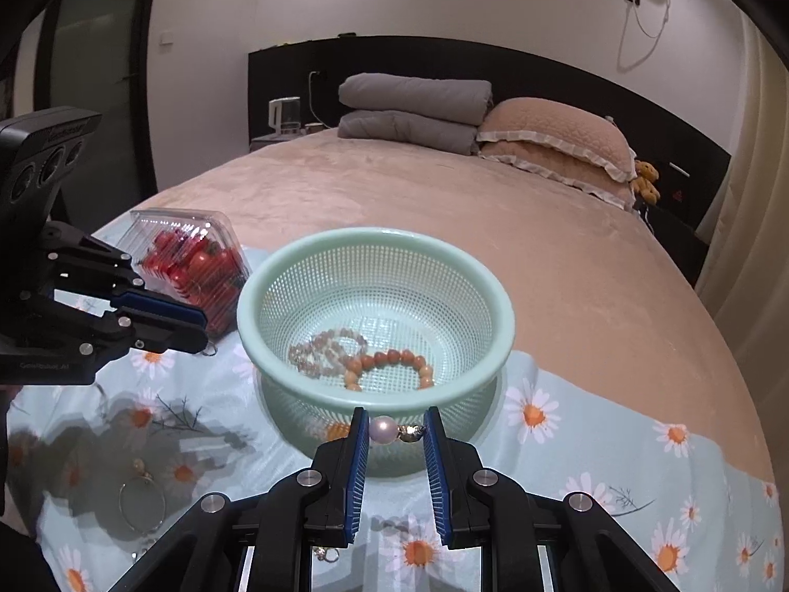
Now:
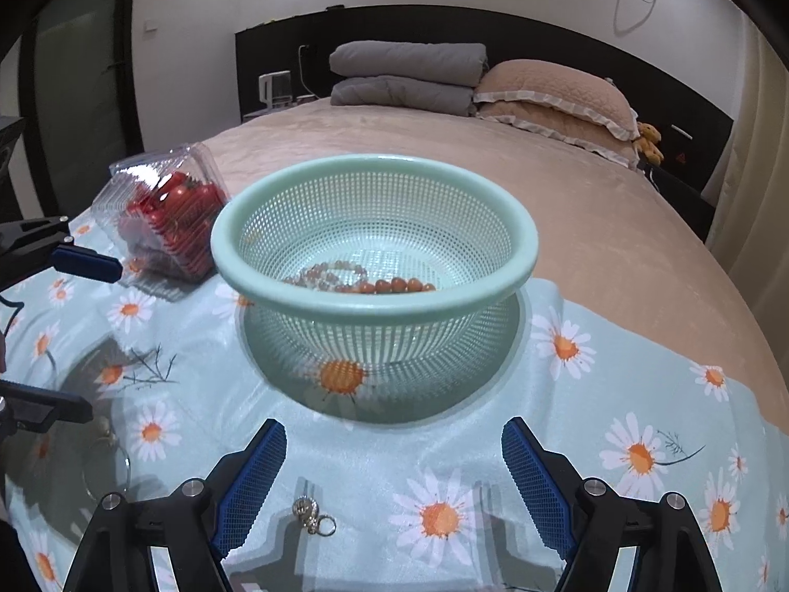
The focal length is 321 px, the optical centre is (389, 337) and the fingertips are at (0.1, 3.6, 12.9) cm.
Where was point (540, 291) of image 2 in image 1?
[517, 363]
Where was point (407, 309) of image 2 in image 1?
[397, 407]
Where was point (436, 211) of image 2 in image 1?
[431, 284]
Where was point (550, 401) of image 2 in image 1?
[514, 464]
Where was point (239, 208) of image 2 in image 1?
[258, 283]
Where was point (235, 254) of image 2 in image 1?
[256, 331]
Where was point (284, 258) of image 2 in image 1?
[295, 322]
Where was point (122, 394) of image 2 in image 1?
[153, 438]
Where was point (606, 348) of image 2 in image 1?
[572, 414]
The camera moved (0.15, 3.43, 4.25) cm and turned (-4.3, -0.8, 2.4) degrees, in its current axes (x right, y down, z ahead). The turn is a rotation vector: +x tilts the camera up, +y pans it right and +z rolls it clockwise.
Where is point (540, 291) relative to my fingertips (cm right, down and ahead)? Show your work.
Match in image 1: (517, 363)
Lens distortion: too large to triangulate
Depth ≈ 23.1 cm
Right of the camera ≈ 11.8 cm
Down from the camera ≈ -3.7 cm
From the fingertips = (right, down, depth) − fingertips = (11.8, -3.7, 23.1) − (0.1, 3.6, 12.9) = (11.7, -7.3, 10.2) cm
Would the fingertips close on that exact spot? no
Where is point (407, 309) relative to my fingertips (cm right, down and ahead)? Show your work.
Match in image 1: (397, 407)
Lens distortion: small
With the camera's turn undone = (397, 407) rotated by (4.3, 0.8, -2.4) degrees = (404, 382)
Shift in y = 382 − 309 = 73 px
Pixels from centre = 382 − 337 = 45 px
Depth = (focal length × move down − pixels from centre × move ahead) / shift = (321 × 3.43 − 45 × 4.25) / 73 = (1101.03 − 191.25) / 73 = 909.78 / 73 = 12.5 cm
Right of the camera = (x − centre x) × depth / focal length = (407 − 389) × 12.5 / 321 = 0.7 cm
Down from the camera = (y − centre y) × depth / focal length = (309 − 337) × 12.5 / 321 = -1.1 cm
From the fingertips = (right, down, depth) − fingertips = (0.7, -1.1, 12.5) − (0.1, 3.6, 12.9) = (0.6, -4.7, -0.4) cm
Would the fingertips close on that exact spot? no
